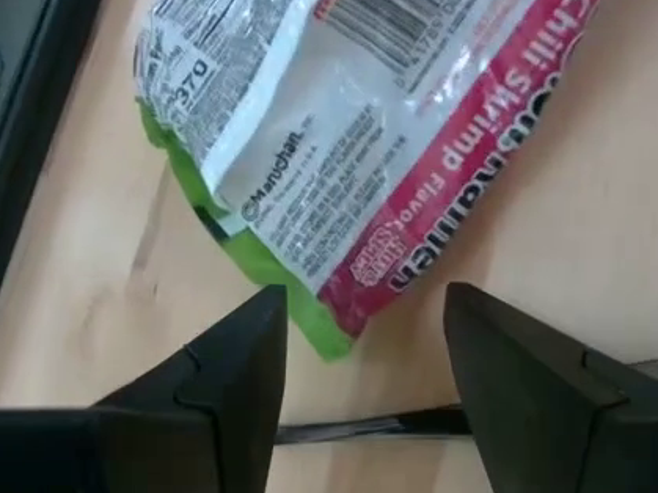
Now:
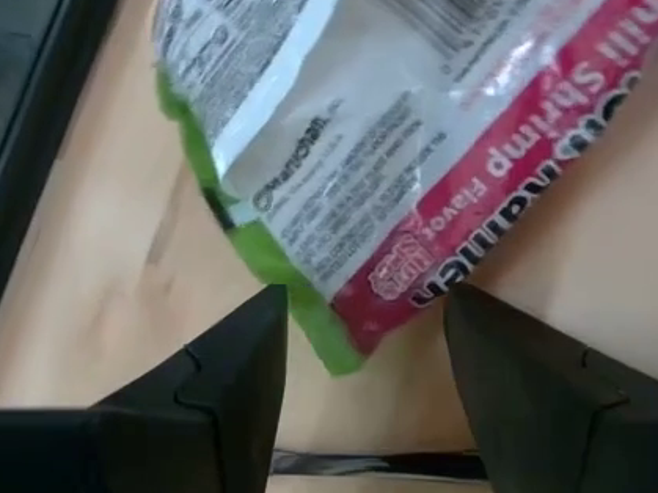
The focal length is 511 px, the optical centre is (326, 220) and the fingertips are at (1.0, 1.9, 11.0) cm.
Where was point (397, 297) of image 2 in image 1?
[376, 283]
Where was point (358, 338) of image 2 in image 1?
[346, 323]
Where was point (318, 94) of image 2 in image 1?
[292, 113]
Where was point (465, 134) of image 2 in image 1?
[422, 136]
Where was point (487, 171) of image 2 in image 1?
[443, 166]
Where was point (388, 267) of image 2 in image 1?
[367, 258]
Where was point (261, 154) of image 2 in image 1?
[246, 169]
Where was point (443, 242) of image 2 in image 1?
[412, 231]
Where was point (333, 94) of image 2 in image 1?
[305, 112]
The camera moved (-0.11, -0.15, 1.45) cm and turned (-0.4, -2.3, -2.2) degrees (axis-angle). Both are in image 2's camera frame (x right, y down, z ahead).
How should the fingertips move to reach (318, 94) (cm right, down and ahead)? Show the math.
Same point in image 1: (292, 113)
Lens distortion: small, but the parallax is too slight for a reliable depth
Depth by eye ≈ 9.9 cm
Right of the camera = (x - centre x) · depth / focal length = (318 - 326) · 9.9 / 511 = -0.2 cm
Down from the camera = (y - centre y) · depth / focal length = (94 - 220) · 9.9 / 511 = -2.4 cm
From the fingertips = (right, down, depth) - fingertips = (-0.2, -2.4, 9.9) - (1.0, 1.9, 11.0) = (-1.2, -4.3, -1.1) cm
If I closed now, would that point be between the fingertips? no
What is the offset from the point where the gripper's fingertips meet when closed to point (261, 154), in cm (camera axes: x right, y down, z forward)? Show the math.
Same point in image 1: (246, 169)
Lens distortion: small
Corrected for the turn = (246, 169) rotated by (0.4, 2.3, 2.2) degrees = (269, 163)
Parallax in y = 163 - 154 = 9 px, too small to triangulate
Depth by eye ≈ 10.2 cm
Right of the camera = (x - centre x) · depth / focal length = (261 - 326) · 10.2 / 511 = -1.3 cm
Down from the camera = (y - centre y) · depth / focal length = (154 - 220) · 10.2 / 511 = -1.3 cm
From the fingertips = (right, down, depth) - fingertips = (-1.3, -1.3, 10.2) - (1.0, 1.9, 11.0) = (-2.3, -3.2, -0.8) cm
If I closed now, would that point be between the fingertips? no
